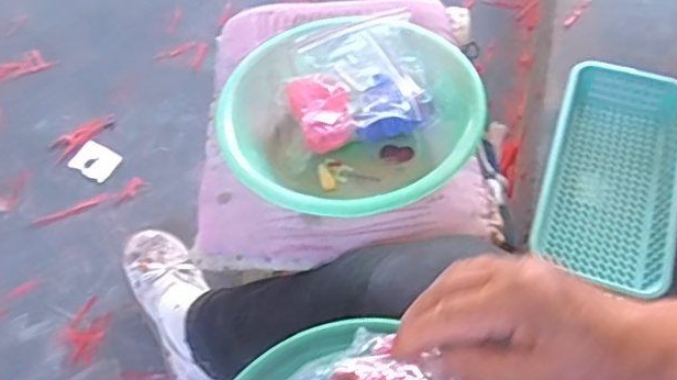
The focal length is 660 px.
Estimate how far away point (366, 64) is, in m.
0.598
